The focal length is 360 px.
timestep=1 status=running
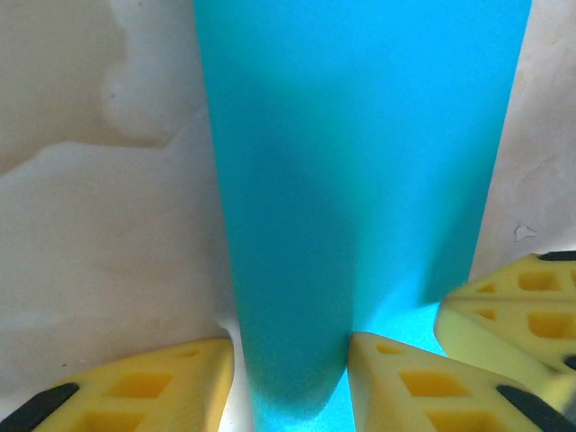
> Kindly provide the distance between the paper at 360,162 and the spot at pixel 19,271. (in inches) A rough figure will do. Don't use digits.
Three inches
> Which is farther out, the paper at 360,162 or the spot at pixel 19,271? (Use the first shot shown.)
The paper at 360,162
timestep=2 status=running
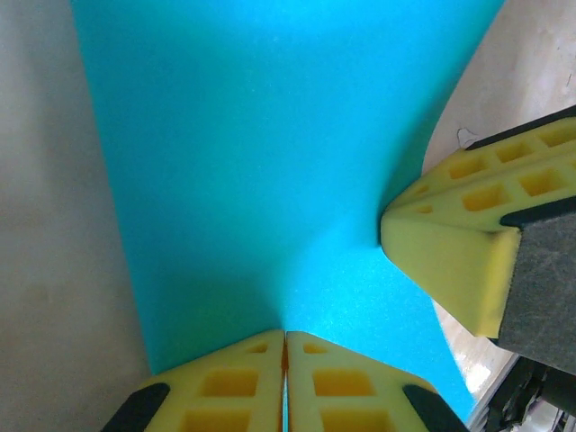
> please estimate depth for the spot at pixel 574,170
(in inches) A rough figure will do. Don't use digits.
Three inches
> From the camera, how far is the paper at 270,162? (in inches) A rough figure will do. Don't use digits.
Three inches
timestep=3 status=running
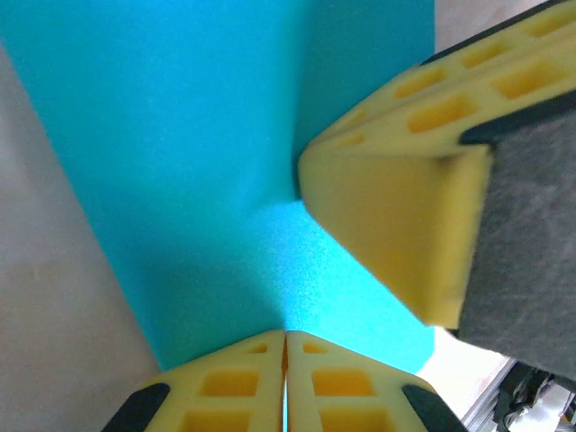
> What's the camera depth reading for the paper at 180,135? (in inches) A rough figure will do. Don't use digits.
Two inches
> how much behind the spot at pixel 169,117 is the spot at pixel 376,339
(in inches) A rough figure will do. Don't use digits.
Three inches
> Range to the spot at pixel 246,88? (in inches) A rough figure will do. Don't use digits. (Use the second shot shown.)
Three inches
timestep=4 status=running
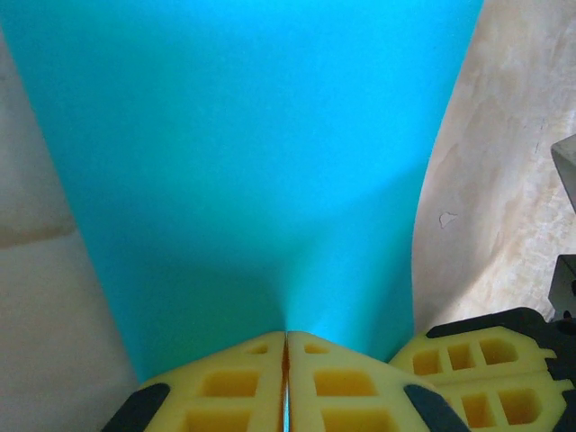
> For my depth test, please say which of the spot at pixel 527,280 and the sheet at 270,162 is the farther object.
The spot at pixel 527,280
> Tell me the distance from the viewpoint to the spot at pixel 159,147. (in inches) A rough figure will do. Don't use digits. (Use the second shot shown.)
Two inches
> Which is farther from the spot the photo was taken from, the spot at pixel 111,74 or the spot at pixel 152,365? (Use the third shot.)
The spot at pixel 152,365
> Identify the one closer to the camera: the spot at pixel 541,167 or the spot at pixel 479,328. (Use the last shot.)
The spot at pixel 479,328
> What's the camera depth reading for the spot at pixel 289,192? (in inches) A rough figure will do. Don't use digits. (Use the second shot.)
Three inches
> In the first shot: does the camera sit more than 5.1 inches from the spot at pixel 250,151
No
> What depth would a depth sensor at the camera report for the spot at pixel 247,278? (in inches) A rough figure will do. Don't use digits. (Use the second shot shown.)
Three inches
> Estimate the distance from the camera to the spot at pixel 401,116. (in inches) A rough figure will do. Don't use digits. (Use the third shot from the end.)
Four inches
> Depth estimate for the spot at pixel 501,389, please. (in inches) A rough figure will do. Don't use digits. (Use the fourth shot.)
Four inches
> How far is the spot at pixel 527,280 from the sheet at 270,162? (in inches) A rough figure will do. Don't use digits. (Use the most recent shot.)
Eleven inches
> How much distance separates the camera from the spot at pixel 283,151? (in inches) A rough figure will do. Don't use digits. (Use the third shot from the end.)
Three inches
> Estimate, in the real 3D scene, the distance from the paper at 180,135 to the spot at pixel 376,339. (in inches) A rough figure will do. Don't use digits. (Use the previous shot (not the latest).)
Four inches
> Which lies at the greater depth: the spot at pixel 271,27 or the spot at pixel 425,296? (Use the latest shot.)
The spot at pixel 425,296
